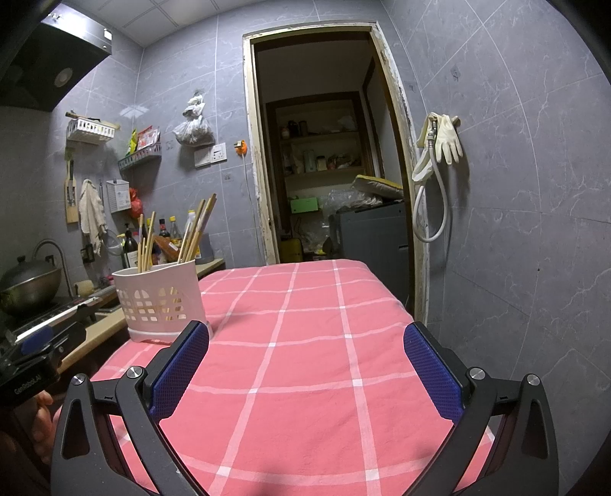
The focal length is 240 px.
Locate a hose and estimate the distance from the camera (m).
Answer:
(443, 190), 0.815 m

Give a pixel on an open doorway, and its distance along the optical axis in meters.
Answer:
[325, 172], 2.212 meters

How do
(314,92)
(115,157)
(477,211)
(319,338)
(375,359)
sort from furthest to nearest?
(314,92) > (115,157) > (477,211) > (319,338) > (375,359)

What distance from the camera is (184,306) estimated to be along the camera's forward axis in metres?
0.32

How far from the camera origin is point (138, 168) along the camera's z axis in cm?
101.5

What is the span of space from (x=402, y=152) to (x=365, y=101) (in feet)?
4.40

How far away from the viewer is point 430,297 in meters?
1.05

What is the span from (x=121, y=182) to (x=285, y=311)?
1101 mm

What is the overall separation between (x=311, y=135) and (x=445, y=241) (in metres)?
1.72

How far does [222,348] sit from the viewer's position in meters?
0.31

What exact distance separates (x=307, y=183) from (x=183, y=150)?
56.08 inches

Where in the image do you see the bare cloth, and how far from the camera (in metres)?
(306, 343), 0.300 metres

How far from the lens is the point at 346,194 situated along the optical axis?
1454mm

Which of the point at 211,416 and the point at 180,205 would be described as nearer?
the point at 211,416

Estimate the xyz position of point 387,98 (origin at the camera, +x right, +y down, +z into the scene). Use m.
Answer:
(0.440, -0.818, 0.968)

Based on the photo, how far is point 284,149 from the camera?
7.159 feet

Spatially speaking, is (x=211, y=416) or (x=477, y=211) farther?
(x=477, y=211)

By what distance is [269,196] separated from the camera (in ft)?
3.48

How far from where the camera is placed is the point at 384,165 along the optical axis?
1.88m

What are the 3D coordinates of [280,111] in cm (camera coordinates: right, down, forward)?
(-23.4, -149.7, 211.0)
